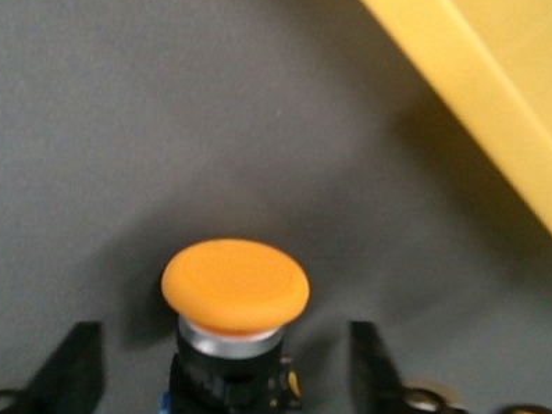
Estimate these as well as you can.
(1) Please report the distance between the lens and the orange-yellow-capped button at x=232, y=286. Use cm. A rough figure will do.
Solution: 13 cm
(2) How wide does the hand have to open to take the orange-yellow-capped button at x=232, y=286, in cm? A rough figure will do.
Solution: 4 cm
